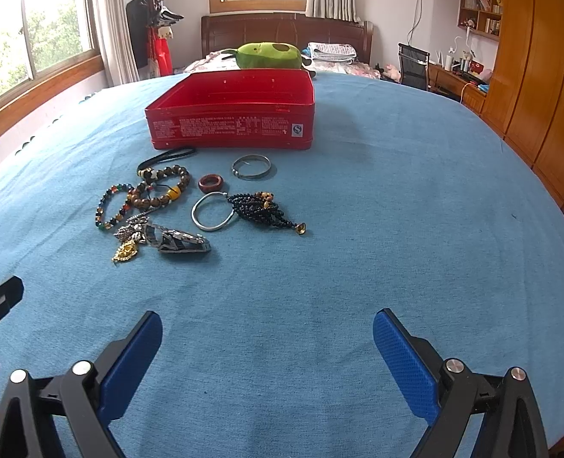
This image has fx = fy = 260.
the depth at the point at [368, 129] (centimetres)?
About 42.6 centimetres.
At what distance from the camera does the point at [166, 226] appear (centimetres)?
About 25.2 centimetres.
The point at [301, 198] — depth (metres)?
About 0.288 metres.
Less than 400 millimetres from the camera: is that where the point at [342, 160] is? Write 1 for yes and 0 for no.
1
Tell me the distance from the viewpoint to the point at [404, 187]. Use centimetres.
About 31.5 centimetres.
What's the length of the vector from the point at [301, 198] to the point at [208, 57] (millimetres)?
About 2601 millimetres.
